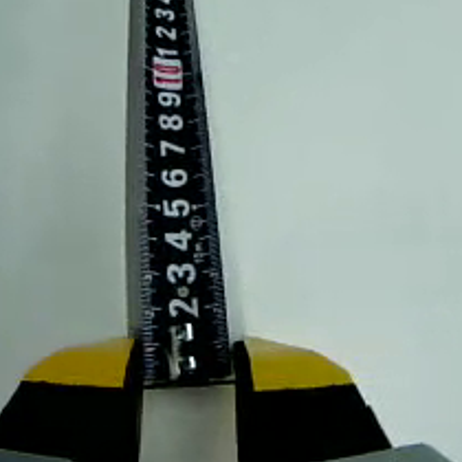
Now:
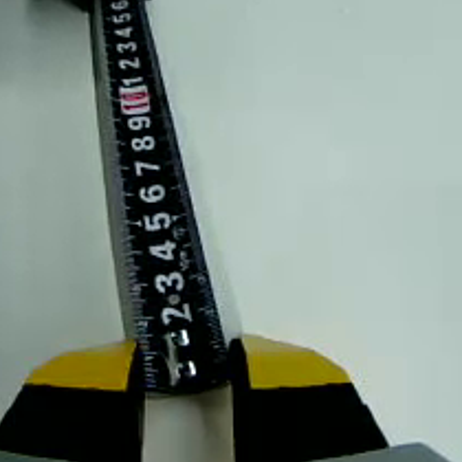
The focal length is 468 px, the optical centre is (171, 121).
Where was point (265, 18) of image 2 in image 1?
out of view
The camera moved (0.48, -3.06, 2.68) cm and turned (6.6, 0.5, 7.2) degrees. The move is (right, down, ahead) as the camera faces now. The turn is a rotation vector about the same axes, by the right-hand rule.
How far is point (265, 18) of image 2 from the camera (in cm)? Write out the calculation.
In image 1: out of view, so can't triangulate
Depth by eye ≈ 21.1 cm
